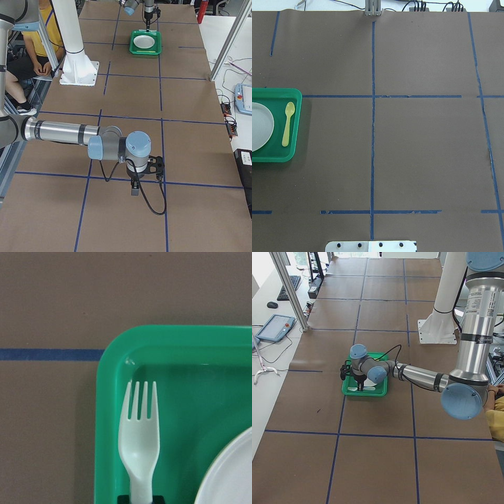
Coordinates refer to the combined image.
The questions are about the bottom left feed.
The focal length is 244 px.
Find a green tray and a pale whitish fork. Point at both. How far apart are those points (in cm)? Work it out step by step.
Green tray: at (107, 409), depth ≈ 16.6 cm
Pale whitish fork: at (138, 430), depth ≈ 15.8 cm
Gap across the image ≈ 2.4 cm
Depth gap = 16.6 − 15.8 = 0.8 cm
Distance = √(gap across the image² + depth gap²) = √(2.4² + 0.8²) = 2.5 cm
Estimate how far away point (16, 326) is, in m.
0.202
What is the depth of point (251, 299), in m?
0.197
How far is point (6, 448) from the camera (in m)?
0.201
